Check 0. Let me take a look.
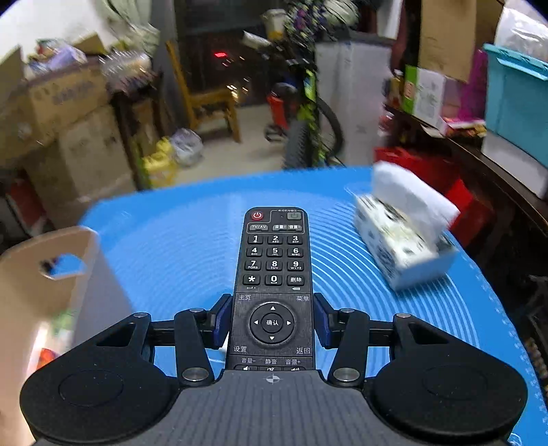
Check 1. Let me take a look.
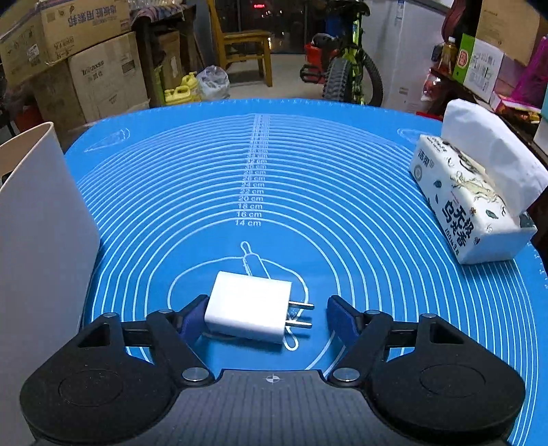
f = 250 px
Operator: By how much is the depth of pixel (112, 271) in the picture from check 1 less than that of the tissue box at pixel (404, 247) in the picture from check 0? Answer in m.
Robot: 0.074 m.
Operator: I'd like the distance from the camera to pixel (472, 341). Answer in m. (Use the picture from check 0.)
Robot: Roughly 0.204 m.
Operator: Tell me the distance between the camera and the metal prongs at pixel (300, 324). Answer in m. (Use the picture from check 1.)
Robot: Roughly 0.145 m.
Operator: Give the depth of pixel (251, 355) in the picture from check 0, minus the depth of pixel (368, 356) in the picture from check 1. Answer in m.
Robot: 0.040 m.
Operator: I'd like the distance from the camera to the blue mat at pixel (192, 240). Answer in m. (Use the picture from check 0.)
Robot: Roughly 0.363 m.
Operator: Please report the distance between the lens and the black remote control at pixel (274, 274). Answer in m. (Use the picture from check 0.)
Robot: Roughly 0.130 m.
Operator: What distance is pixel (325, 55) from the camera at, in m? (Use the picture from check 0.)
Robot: Roughly 1.282 m.
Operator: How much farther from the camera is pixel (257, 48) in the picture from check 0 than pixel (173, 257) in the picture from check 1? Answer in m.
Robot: 0.822 m.
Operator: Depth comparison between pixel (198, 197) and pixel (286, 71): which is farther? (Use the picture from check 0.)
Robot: Pixel (286, 71).
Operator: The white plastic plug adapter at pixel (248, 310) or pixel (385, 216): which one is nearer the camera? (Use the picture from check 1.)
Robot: The white plastic plug adapter at pixel (248, 310).
